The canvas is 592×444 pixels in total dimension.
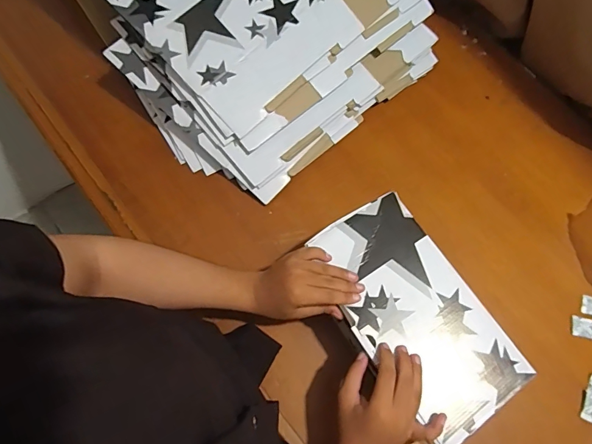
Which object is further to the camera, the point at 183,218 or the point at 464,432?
the point at 183,218

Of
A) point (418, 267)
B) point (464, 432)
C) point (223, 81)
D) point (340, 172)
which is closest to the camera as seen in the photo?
point (464, 432)

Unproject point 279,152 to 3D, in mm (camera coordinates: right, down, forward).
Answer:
(-23, -107, 616)

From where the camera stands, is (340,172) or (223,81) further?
(340,172)

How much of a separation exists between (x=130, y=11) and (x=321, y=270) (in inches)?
17.68

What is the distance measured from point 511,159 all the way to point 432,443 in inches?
19.44

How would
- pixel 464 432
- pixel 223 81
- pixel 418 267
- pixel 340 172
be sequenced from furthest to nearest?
pixel 340 172 → pixel 223 81 → pixel 418 267 → pixel 464 432

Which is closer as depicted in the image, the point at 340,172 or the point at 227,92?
the point at 227,92

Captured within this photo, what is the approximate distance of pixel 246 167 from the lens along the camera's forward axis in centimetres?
60.9

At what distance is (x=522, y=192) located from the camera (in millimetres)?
664

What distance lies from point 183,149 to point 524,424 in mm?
643

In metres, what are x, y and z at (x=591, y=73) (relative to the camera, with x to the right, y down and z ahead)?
(0.493, -0.248, 0.634)

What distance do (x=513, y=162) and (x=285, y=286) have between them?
485 millimetres

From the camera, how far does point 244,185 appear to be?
62.0 centimetres

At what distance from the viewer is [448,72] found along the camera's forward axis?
2.375 ft

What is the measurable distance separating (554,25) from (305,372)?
0.685 metres

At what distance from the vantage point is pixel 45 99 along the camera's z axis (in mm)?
687

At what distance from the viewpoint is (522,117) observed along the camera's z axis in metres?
0.712

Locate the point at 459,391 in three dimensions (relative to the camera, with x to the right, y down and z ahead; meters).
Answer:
(0.185, 0.191, 0.444)

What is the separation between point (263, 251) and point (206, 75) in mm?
266

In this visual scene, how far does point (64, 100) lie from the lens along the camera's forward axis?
0.683 m

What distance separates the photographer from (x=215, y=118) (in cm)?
59.0

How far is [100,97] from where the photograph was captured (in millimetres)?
682
